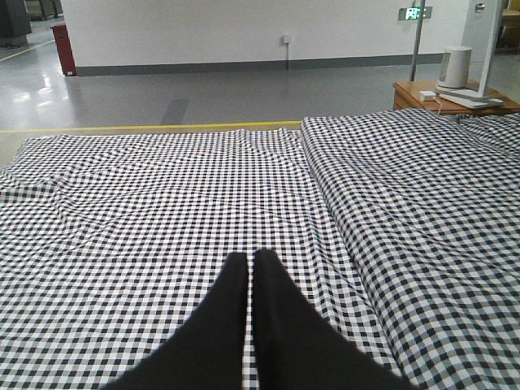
As far as I can tell, the white cylinder at (x=457, y=56) is 1.86 metres from the camera.
Physically, the white cylinder at (x=457, y=56) is about 0.19 metres in length.
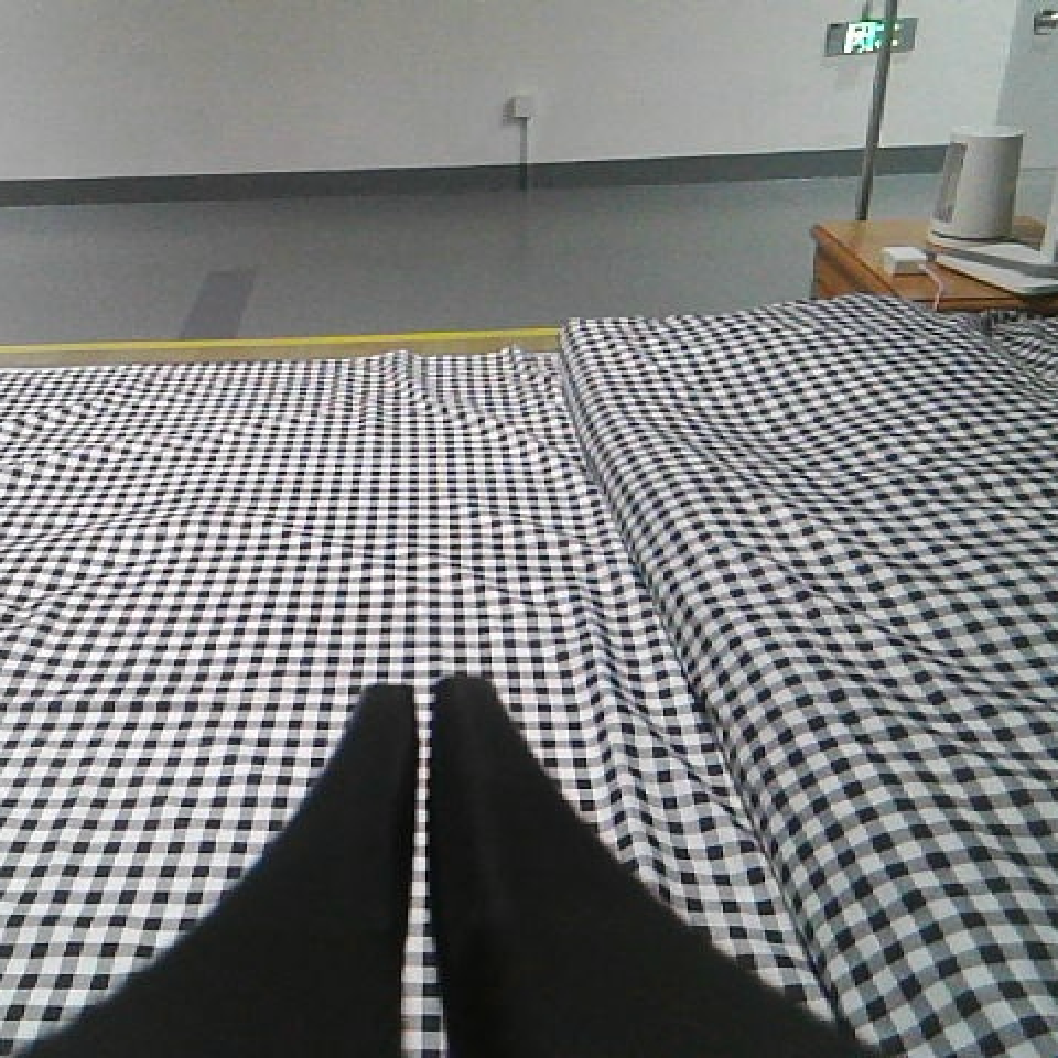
As far as I can tell, the white cylinder at (x=986, y=153) is 1.86 metres from the camera.
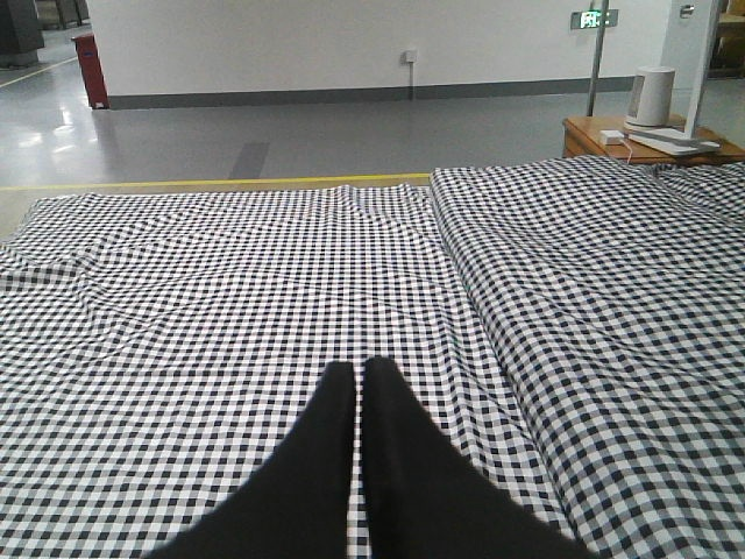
As far as I can tell, the white cylinder at (x=653, y=82) is 1.86 metres from the camera.
